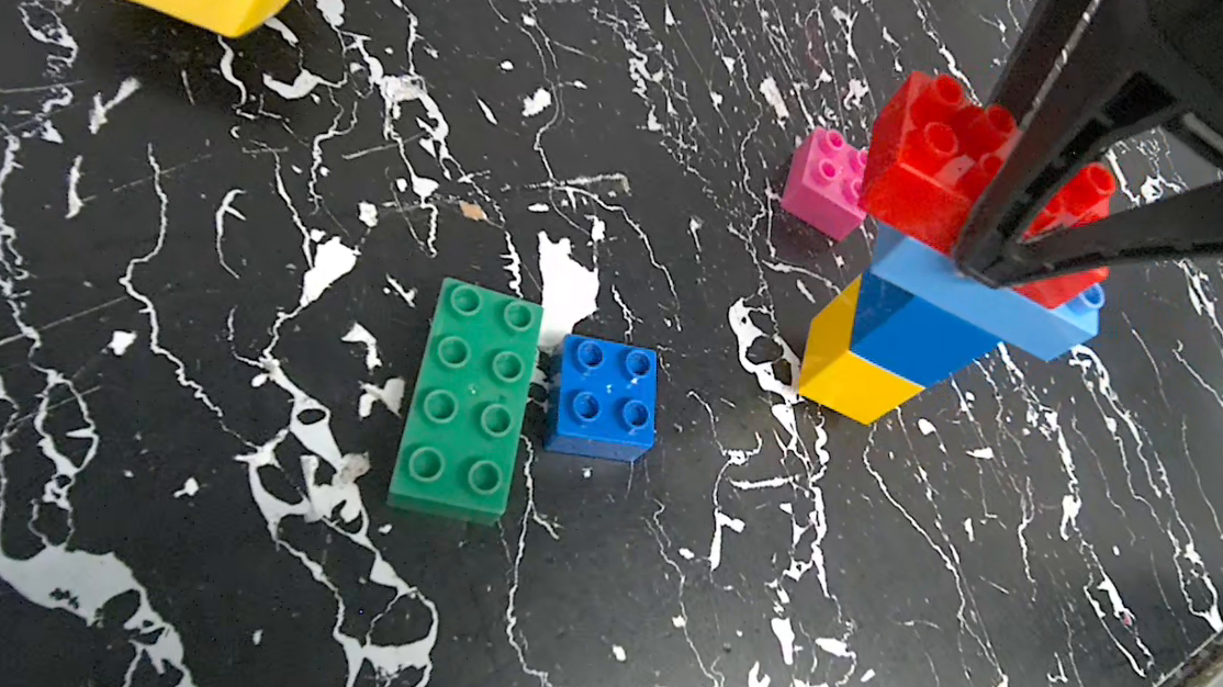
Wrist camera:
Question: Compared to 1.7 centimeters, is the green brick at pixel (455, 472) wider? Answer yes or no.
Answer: Yes

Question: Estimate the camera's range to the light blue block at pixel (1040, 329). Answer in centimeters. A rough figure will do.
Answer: Approximately 21 centimeters

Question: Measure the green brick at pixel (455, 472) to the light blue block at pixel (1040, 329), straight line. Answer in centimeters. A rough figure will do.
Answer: Approximately 17 centimeters

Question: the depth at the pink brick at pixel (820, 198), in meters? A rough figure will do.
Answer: Approximately 0.30 meters

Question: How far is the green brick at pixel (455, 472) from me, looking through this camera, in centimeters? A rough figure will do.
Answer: Approximately 21 centimeters

